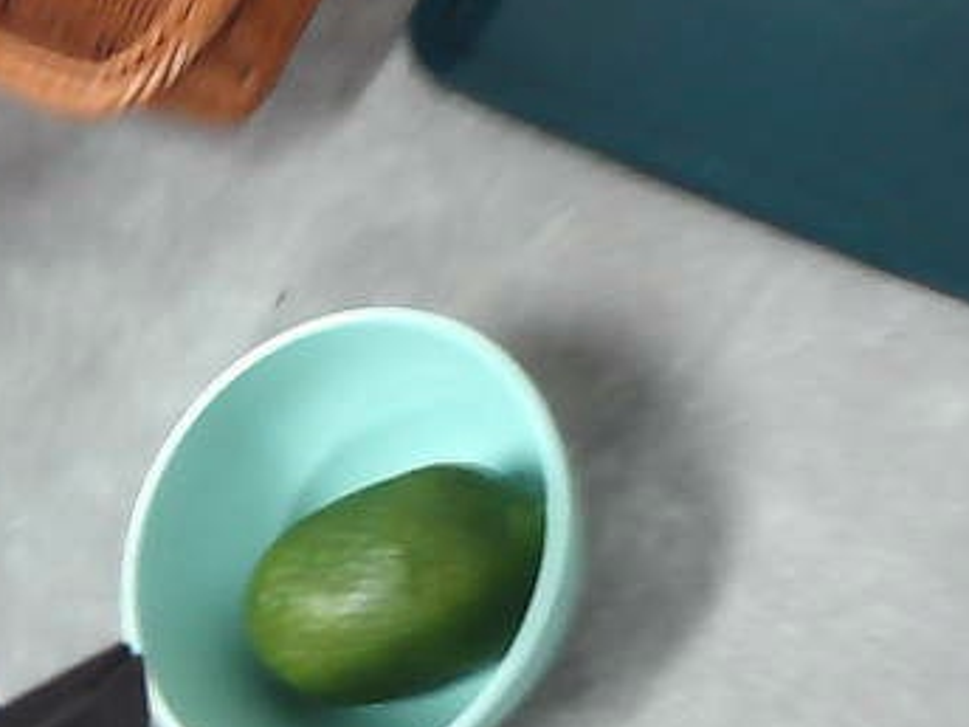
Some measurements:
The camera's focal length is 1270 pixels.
> Estimate how far from the lens the teal bowl at <361, 395> is. Answer in centimeters.
34.6
> how much to nudge the hand left or right for the teal bowl at <361, 395>
Answer in centimeters. Count left as positive.
6.9
